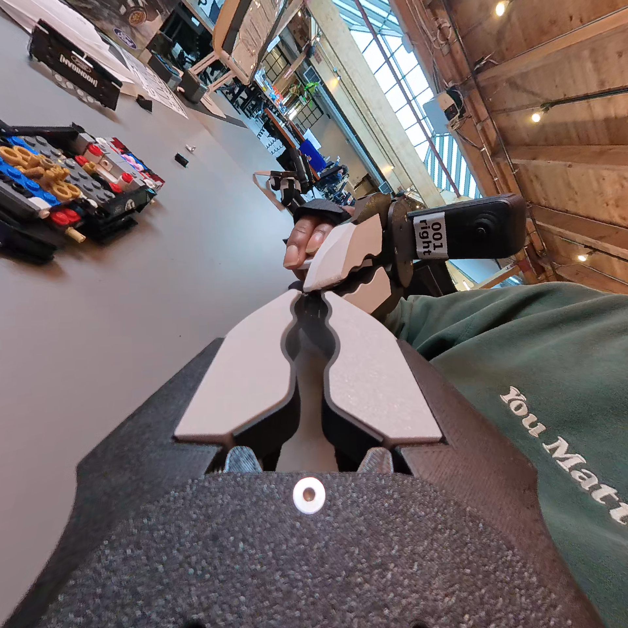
Seen from the camera, the surface at column 136, row 129 lies further off than the surface at column 134, row 357 by about 162 mm.
Along the camera's viewing axis, the surface at column 294, row 243 is 183 mm out.
Checking the surface at column 282, row 276 against the surface at column 49, row 422, the one with less depth is the surface at column 49, row 422.
Between the surface at column 176, row 307 and the surface at column 156, row 157, the more distant from the lens is the surface at column 156, row 157.
The segment joining the surface at column 156, row 157 and the surface at column 282, row 276 has a length of 212 mm.
The distance from the surface at column 136, row 129 to the surface at column 176, row 307 is 267 mm.
